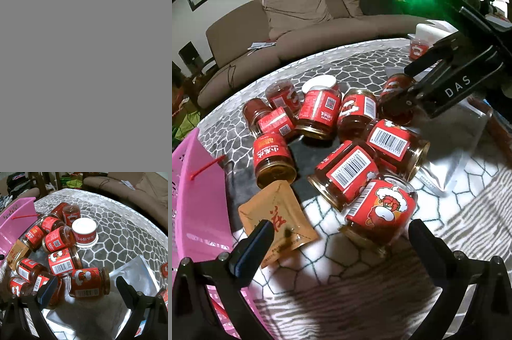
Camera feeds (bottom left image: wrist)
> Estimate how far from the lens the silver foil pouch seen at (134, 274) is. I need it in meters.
0.159 meters
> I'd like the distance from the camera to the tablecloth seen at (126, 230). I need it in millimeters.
224 millimeters
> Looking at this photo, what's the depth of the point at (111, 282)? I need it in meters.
0.155 meters
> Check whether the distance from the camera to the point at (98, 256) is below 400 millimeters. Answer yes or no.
Yes
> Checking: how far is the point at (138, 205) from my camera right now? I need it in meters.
0.491 meters
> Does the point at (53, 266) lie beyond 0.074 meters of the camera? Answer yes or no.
Yes
